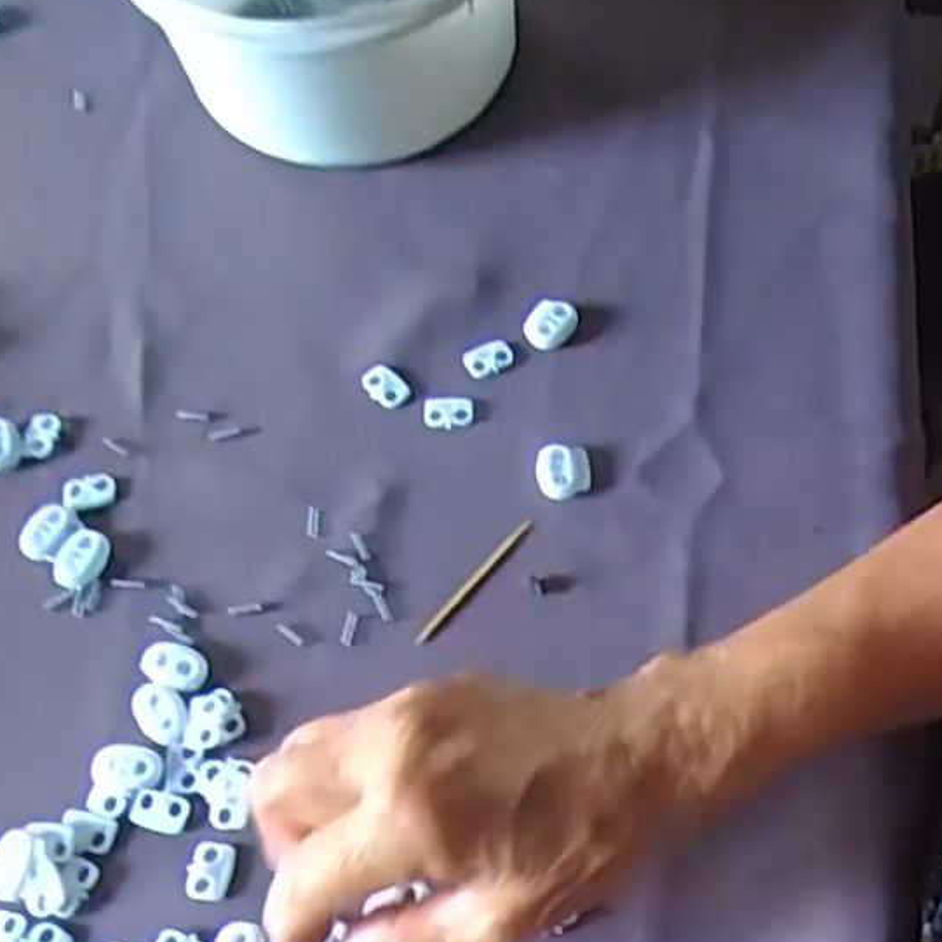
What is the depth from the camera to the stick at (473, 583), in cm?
39.4
